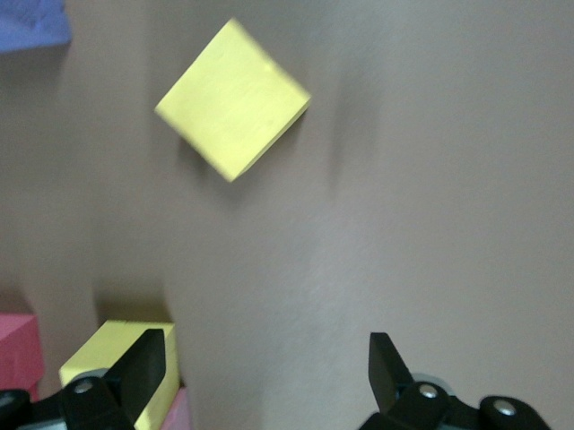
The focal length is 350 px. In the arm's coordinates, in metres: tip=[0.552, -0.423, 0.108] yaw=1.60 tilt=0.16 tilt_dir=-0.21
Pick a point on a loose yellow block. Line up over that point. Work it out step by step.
Loose yellow block: at (233, 112)
Where the gripper would land: (282, 263)
Error right in the picture: about -0.021 m
Error up in the picture: about 0.112 m
Picture right, in the arm's axes = (cos(yaw), sin(yaw)) = (cos(1.60), sin(1.60)) = (-0.029, 1.000)
Picture up, in the arm's axes = (-sin(yaw), cos(yaw)) = (-1.000, -0.029)
Move = error right * picture right + error up * picture up = -0.021 * (-0.029, 1.000) + 0.112 * (-1.000, -0.029) = (-0.111, -0.024) m
New position = tip + move = (0.552, -0.423) + (-0.111, -0.024) = (0.441, -0.447) m
Distance to move = sqrt((-0.111)^2 + (-0.024)^2) = 0.114 m
Already lined up (within 0.02 m)? 0.114 >= 0.02, so no
